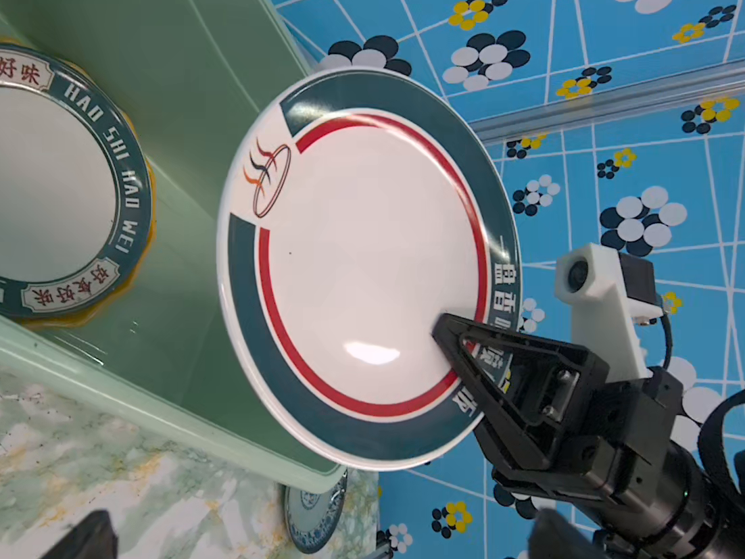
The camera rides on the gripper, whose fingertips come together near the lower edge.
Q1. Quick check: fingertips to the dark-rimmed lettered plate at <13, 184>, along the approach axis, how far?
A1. That'd be 26.0 centimetres.

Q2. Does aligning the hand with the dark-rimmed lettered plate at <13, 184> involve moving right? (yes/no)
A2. No

